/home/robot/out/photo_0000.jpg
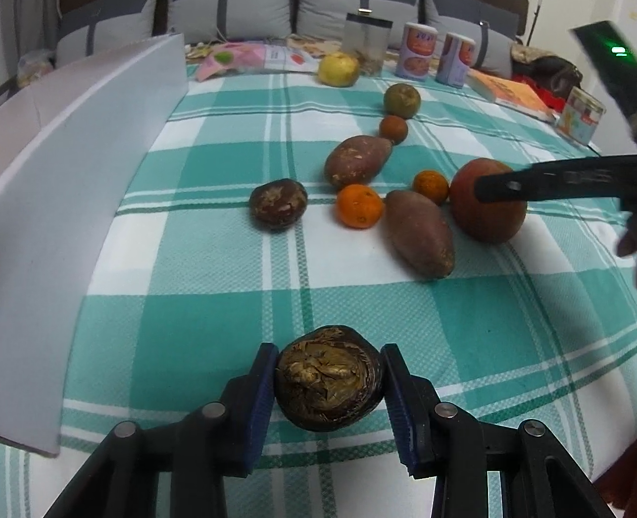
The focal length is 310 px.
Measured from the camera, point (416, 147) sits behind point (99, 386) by 0.181 m.
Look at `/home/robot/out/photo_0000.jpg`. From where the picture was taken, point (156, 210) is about 0.215 m away.
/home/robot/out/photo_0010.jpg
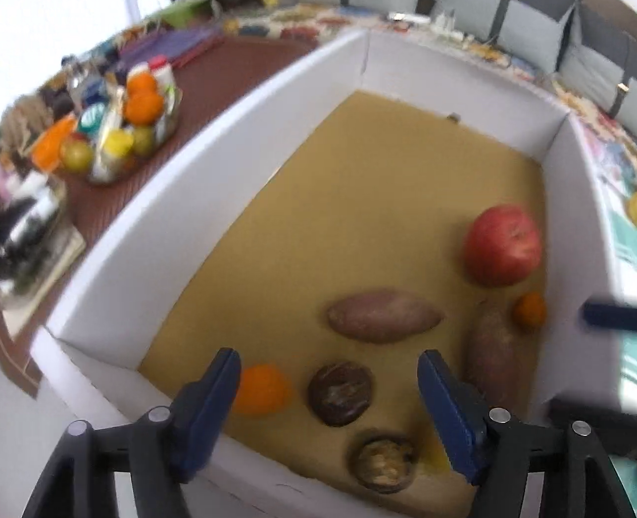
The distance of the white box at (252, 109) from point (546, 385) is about 0.310 m.
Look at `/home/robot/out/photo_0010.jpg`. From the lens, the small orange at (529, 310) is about 0.204 m away.
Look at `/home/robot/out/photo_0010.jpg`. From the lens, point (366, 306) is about 0.193 m away.
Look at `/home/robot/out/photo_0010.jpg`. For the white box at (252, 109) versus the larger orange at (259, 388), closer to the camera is the larger orange.
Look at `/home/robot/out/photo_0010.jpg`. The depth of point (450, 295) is 0.230 m.
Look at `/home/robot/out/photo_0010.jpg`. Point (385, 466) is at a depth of 0.146 m.
